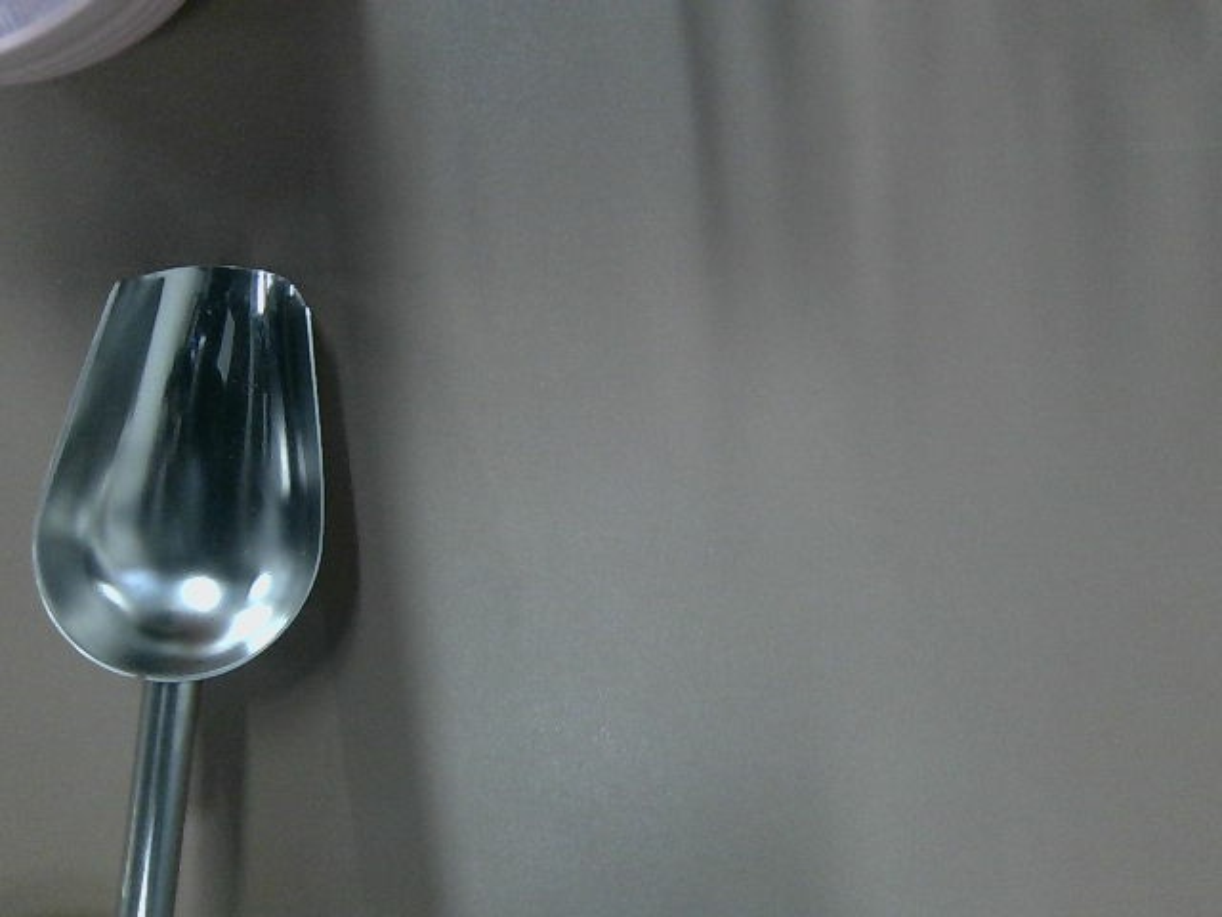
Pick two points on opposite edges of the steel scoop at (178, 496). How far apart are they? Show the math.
True size ≈ 21.8 cm
Endpoints: (178, 268), (178, 879)
Size in the image = 879 − 268 = 611 px
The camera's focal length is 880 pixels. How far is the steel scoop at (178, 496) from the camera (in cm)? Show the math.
Depth = focal length × true size / size in the image = 880 × 21.8 / 611 = 31.4 cm
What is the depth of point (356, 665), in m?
0.355
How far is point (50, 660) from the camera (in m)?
0.348
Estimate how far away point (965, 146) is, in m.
0.342
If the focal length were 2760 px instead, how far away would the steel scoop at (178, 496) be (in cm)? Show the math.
Depth = focal length × true size / size in the image = 2760 × 21.8 / 611 = 98.5 cm
